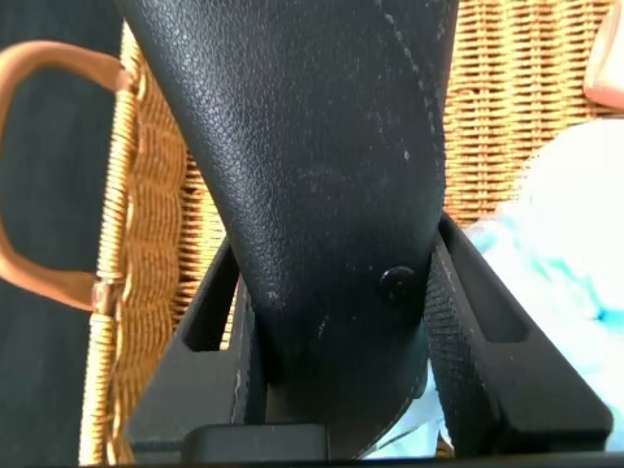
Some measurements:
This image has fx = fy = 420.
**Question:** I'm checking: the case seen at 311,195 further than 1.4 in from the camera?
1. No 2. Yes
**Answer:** 2.

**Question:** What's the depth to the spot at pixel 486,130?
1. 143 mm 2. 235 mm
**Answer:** 2.

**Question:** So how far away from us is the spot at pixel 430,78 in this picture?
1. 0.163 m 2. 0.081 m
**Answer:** 2.

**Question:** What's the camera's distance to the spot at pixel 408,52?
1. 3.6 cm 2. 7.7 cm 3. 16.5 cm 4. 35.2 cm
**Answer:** 2.

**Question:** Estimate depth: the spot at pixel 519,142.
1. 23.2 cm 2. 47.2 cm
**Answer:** 1.

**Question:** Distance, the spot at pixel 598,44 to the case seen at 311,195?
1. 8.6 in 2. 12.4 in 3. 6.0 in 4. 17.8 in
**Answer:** 1.

